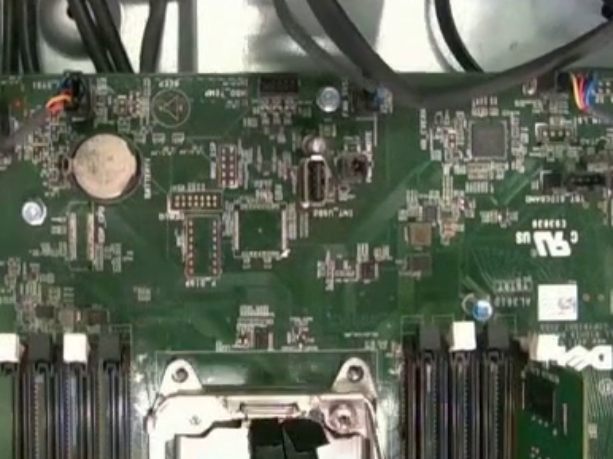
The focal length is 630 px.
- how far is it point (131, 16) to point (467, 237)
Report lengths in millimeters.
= 136
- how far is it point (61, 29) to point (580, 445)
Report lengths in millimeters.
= 205
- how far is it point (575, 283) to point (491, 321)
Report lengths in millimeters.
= 39
